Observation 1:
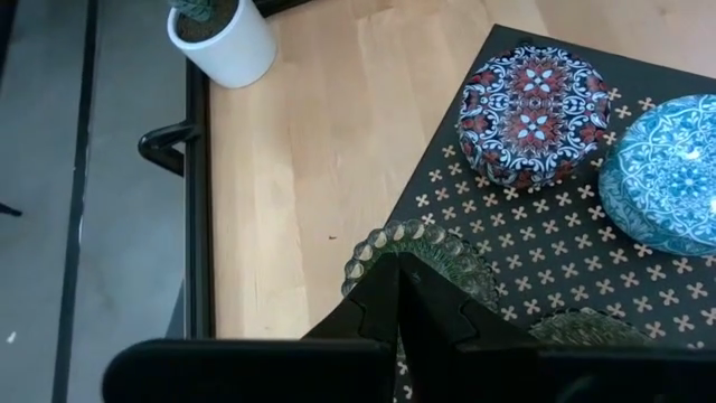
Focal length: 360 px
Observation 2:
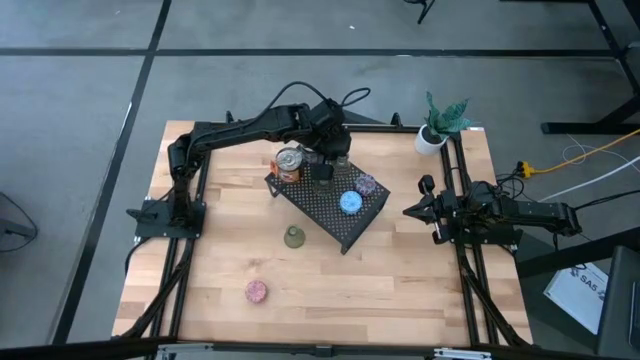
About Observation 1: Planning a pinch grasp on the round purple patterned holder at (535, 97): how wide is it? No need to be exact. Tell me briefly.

Just about 0.06 m.

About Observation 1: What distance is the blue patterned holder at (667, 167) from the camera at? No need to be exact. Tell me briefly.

Close to 0.14 m.

